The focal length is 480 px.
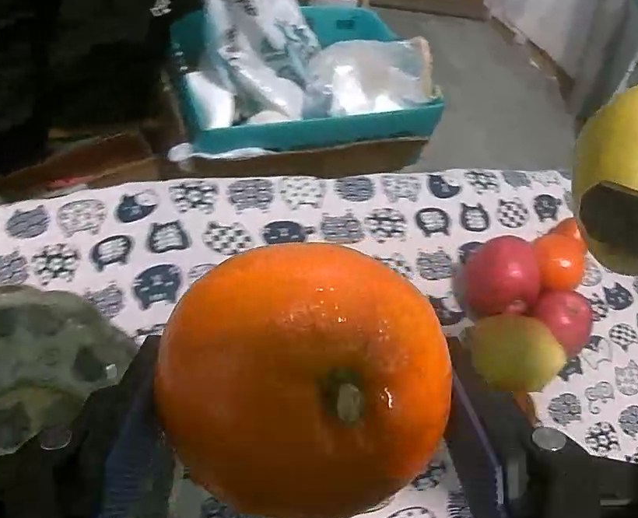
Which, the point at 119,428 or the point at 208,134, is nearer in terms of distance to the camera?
the point at 119,428

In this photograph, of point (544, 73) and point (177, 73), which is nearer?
point (177, 73)

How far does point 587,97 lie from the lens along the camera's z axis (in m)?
1.377

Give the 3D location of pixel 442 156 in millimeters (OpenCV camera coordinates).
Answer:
(306, -248, 1133)

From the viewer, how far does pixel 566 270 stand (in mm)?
413

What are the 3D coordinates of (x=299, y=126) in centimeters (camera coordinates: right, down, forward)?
(-2.2, -15.4, 54.2)

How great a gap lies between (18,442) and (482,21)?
2082mm

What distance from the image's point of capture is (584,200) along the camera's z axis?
0.423 feet

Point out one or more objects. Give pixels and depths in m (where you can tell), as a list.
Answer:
- green glass dish (6,379)
- teal crate (318,129): 0.559 m

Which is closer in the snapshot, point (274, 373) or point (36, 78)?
point (274, 373)

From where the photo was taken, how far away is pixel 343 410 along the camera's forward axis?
0.078 meters

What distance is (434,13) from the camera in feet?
5.556

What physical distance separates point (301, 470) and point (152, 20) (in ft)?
1.961

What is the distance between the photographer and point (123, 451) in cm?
7.6

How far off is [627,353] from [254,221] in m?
0.408

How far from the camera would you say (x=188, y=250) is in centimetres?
36.9

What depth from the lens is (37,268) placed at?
1.134 feet

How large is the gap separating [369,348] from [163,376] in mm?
39
